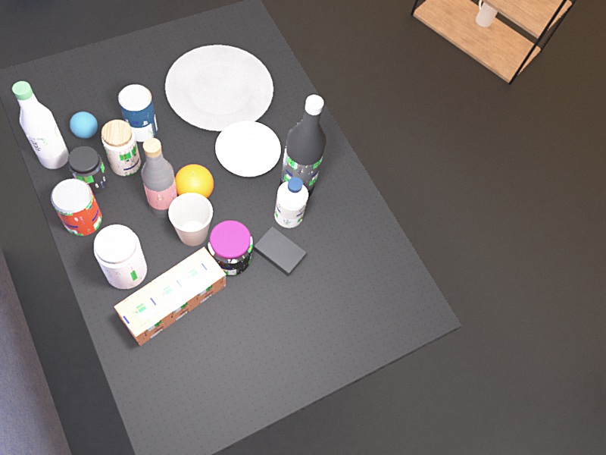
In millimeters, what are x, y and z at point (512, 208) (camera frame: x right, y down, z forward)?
(814, -72, 2316)

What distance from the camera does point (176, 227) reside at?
3.741ft

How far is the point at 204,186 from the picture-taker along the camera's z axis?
48.07 inches

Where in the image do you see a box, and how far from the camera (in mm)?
(279, 251), 1223 mm

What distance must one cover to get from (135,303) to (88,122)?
0.43 metres

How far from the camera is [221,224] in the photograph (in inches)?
45.29

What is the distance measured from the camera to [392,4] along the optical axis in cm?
271.5

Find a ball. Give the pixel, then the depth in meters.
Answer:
(83, 124), 1.262 meters

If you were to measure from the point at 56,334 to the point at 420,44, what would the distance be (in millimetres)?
1885

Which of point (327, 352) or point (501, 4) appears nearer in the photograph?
point (327, 352)

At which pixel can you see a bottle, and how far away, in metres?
(157,180), 1.114 metres

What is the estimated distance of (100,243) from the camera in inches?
41.70

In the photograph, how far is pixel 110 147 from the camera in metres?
1.18

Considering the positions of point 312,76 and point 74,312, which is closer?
point 74,312

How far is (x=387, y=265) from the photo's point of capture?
4.136ft

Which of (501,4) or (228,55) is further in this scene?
(501,4)

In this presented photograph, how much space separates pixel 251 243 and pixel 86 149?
377 millimetres

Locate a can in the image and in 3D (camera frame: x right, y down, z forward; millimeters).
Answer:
(139, 111), at (-336, -237, 1220)

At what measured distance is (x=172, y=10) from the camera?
254.7cm

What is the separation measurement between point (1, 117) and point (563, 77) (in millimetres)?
2339

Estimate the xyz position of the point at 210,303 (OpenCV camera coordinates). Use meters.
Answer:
(-0.184, 0.151, 1.179)
